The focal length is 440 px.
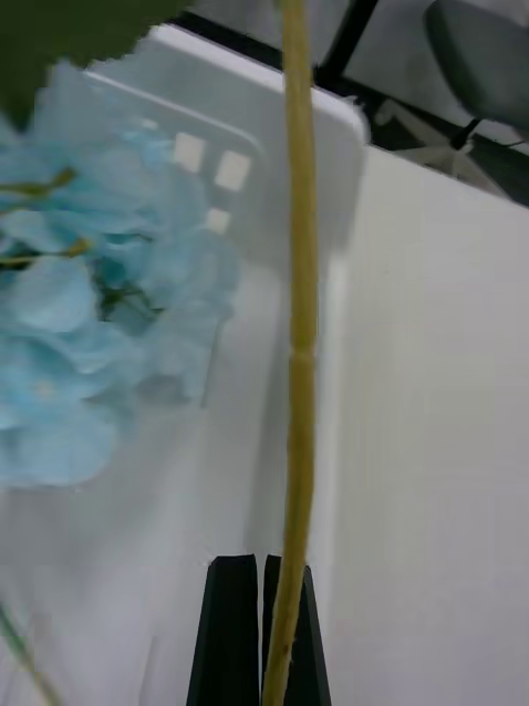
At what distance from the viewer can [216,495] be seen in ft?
0.73

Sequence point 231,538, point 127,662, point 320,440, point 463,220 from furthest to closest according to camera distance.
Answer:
point 463,220
point 320,440
point 231,538
point 127,662

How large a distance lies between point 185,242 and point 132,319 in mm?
36

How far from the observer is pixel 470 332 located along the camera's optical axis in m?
0.35

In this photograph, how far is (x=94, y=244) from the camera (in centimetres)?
14.1

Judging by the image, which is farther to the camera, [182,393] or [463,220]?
[463,220]

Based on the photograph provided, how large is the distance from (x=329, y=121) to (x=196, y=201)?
3.42 inches

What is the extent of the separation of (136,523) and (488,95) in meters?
1.37

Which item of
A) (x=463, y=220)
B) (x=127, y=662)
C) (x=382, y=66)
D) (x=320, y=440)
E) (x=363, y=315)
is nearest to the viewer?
(x=127, y=662)

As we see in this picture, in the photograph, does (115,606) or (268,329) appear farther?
(268,329)

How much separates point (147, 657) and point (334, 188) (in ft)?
0.80

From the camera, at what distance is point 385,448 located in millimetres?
281

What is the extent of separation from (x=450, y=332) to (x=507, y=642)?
0.21 m

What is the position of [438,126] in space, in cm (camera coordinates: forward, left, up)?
(182.5, -73.7, 96.0)

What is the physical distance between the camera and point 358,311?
1.059 feet

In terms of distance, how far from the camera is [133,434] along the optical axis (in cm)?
22.2

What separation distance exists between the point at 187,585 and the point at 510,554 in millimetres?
210

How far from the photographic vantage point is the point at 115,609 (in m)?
0.19

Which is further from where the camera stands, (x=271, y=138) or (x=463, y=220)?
(x=463, y=220)

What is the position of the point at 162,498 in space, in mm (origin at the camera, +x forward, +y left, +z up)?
(213, 50, -72)

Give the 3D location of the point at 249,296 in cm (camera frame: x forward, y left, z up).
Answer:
(28.0, 1.0, 3.7)

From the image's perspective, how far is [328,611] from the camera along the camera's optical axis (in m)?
0.23

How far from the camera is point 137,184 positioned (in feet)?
0.47
